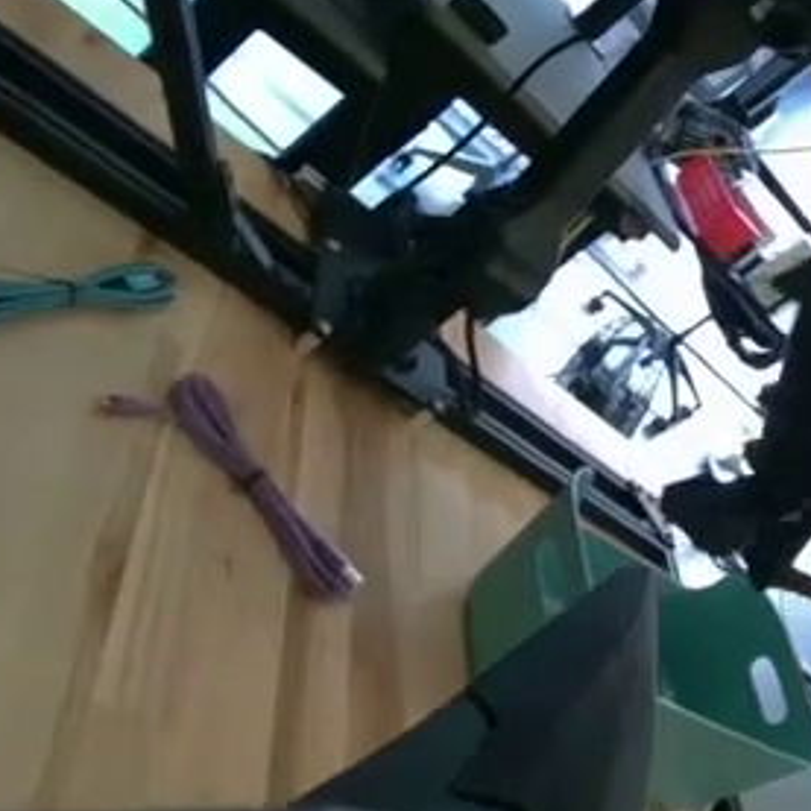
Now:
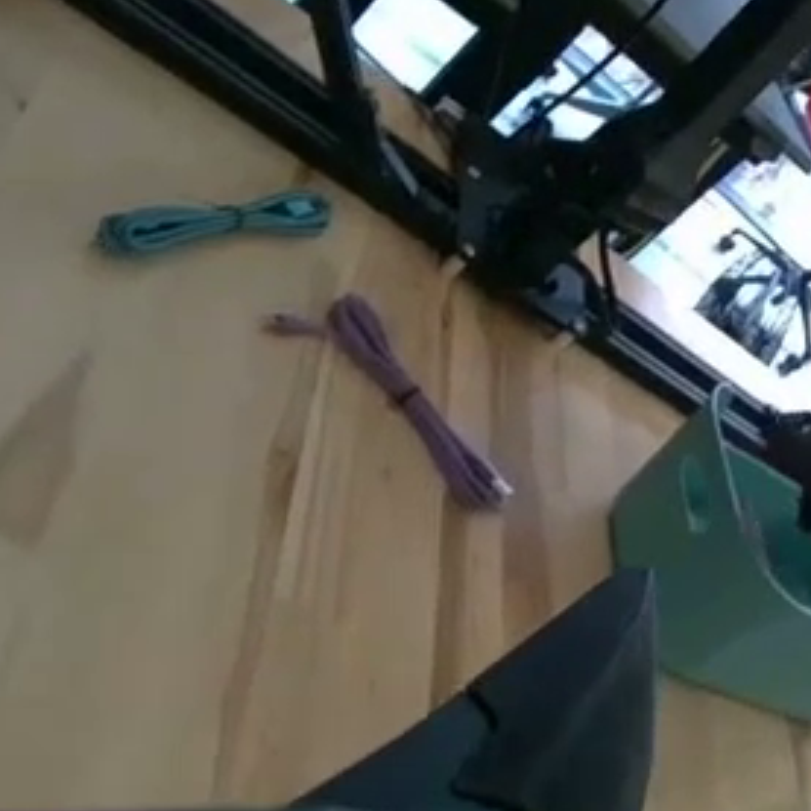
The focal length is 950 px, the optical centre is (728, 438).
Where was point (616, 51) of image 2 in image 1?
[482, 123]
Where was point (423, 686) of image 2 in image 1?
[258, 791]
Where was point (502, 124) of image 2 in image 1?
[364, 196]
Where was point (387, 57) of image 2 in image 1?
[246, 119]
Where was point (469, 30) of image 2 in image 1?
[334, 98]
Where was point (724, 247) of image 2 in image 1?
[593, 308]
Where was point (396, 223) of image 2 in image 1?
[248, 298]
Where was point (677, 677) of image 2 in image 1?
hidden
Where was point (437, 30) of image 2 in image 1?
[300, 95]
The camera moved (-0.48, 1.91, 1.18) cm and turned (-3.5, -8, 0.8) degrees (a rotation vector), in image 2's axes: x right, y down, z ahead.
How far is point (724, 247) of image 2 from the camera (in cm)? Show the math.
Same point in image 1: (593, 308)
Lens distortion: small
With the camera's turn undone = (593, 308) rotated by (3.5, 8, -0.8) degrees = (724, 251)
Shift in y = 251 - 247 = 4 px, too small to triangulate
Depth ≈ 347.8 cm
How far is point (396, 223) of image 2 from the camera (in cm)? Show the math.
Same point in image 1: (248, 298)
Lens distortion: small
With the camera's turn undone = (248, 298) rotated by (3.5, 8, -0.8) degrees = (398, 253)
Shift in y = 253 - 223 = 30 px
Pixels from centre = 253 - 438 = -185 px
Depth = (focal length · move down - pixels from centre · move ahead) / shift = (950 · 1.91 - (-185) · 1.18) / 30 = (1814.5 - (-218.3)) / 30 = 2032.8 / 30 = 67.8 cm
